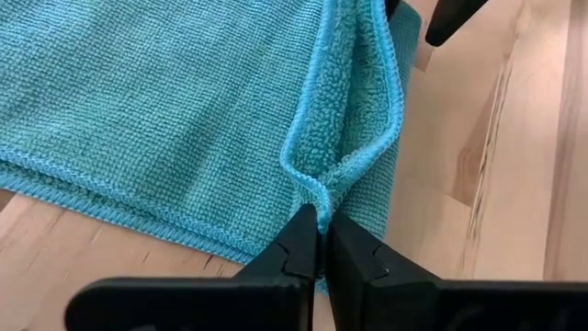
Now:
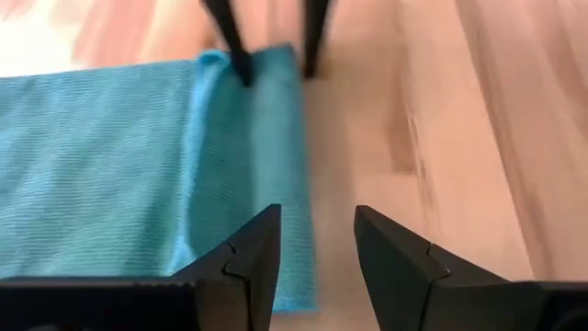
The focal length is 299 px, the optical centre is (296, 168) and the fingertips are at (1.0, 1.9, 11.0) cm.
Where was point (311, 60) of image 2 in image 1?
[436, 42]
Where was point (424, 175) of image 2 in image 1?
[478, 210]
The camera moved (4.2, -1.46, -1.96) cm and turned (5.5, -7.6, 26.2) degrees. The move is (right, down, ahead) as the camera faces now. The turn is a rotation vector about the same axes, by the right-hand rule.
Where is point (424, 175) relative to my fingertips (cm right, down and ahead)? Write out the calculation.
Same point in image 1: (478, 210)
Lens distortion: small
With the camera's turn undone = (478, 210) rotated by (-5.5, 7.6, -26.2) degrees = (544, 140)
Disparity in x = 544 - 424 = 120 px
Pixels from centre = 544 - 296 = 248 px
Depth = (focal length * move right - pixels from centre * move ahead) / disparity = (299 * 4.2 - 248 * (-1.96)) / 120 = (1255.8 - (-486.08)) / 120 = 1741.88 / 120 = 14.5 cm
Right of the camera = (x - centre x) * depth / focal length = (424 - 296) * 14.5 / 299 = 6.2 cm
Down from the camera = (y - centre y) * depth / focal length = (175 - 168) * 14.5 / 299 = 0.3 cm
Offset = (right, down, depth) - fingertips = (6.2, 0.3, 14.5) - (1.0, 1.9, 11.0) = (5.2, -1.6, 3.5) cm
If I closed now, would that point be between the fingertips? no
